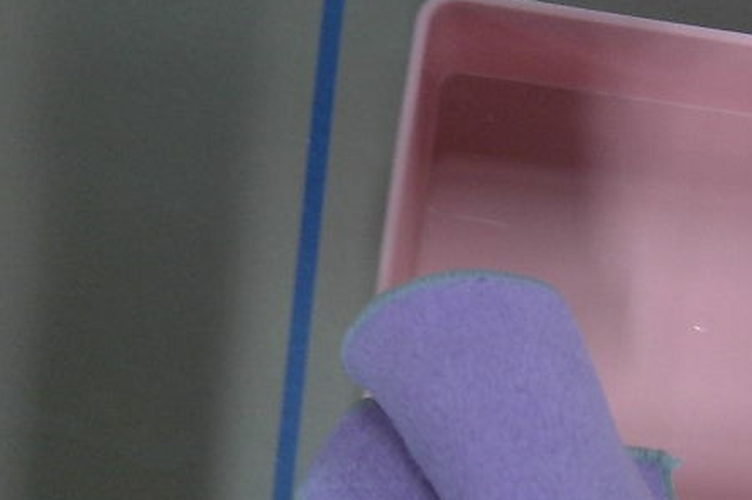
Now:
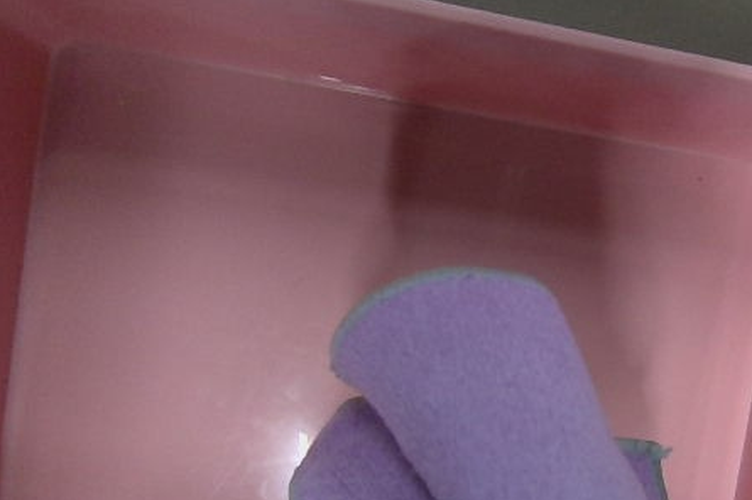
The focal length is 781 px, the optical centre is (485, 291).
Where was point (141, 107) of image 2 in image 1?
[503, 120]
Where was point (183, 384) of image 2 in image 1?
hidden
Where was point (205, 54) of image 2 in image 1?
[553, 78]
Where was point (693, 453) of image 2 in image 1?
out of view
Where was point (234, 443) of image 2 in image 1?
hidden
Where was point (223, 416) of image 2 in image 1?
hidden
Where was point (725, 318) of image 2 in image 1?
out of view
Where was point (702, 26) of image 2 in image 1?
out of view
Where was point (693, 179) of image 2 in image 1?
out of view
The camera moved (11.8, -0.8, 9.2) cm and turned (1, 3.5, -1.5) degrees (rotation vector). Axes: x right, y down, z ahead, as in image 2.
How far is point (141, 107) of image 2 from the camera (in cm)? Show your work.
In image 1: (503, 120)
Lens distortion: small
Without the rotation = (503, 120) rotated by (-1, -3.5, 1.5) degrees = (460, 134)
Parallax in x = 460 - 141 = 319 px
Pixels from centre = 460 - 485 = -25 px
Depth = (focal length · move right - pixels from centre · move ahead) / parallax = (781 · 11.8 - (-25) · 9.2) / 319 = (9215.8 - (-230)) / 319 = 9445.8 / 319 = 29.6 cm
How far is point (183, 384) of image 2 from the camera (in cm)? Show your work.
In image 1: hidden, so can't triangulate
Depth by eye ≈ 30.5 cm
